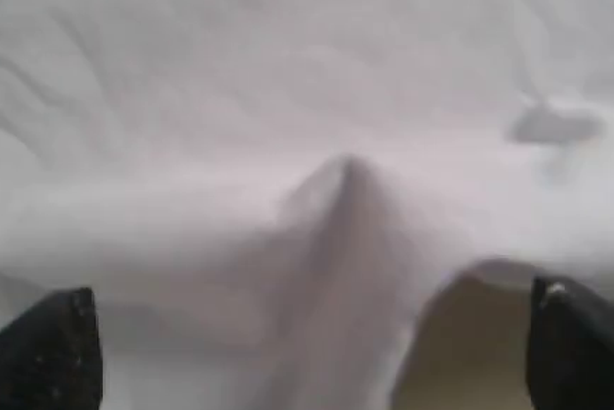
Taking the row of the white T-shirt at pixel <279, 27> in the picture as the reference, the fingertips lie below it.
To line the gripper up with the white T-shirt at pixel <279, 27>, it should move 0.8 centimeters left and 3.7 centimeters up.
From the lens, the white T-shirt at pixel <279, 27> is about 18.7 centimeters away.
